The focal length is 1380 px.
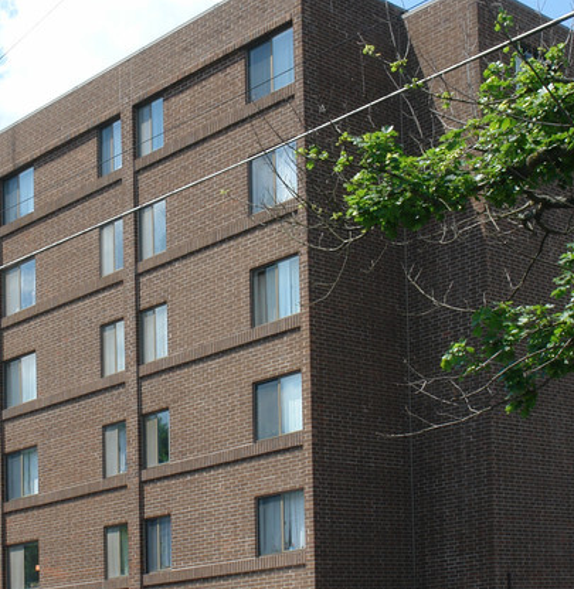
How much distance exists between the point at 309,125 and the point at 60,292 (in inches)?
389

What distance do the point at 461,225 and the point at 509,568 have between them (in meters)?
6.91

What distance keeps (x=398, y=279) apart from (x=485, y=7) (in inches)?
239

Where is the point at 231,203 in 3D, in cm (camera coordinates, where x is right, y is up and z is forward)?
(-121, 200, 3016)

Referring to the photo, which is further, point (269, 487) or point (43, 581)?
point (43, 581)

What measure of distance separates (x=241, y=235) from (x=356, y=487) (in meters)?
5.89

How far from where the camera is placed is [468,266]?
28.9m

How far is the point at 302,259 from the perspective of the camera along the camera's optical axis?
2817cm

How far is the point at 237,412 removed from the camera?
29361 millimetres

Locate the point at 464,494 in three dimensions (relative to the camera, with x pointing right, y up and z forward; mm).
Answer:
(3597, -4089, 28521)

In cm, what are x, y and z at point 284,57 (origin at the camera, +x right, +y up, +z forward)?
(-6, 508, 2952)

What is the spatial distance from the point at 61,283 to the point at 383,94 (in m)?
9.97

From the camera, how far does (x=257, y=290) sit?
2947 centimetres

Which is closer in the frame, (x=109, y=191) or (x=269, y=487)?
(x=269, y=487)

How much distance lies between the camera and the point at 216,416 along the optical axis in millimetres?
29860

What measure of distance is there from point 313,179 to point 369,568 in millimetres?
8030

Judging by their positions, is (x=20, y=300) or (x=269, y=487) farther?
(x=20, y=300)

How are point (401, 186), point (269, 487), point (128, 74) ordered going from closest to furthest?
point (401, 186)
point (269, 487)
point (128, 74)

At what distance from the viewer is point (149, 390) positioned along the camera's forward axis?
3169cm

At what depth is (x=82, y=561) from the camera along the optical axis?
109 ft

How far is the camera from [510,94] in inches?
552

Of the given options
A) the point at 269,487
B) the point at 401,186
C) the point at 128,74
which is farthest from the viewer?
the point at 128,74

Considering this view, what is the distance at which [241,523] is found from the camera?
2886 cm
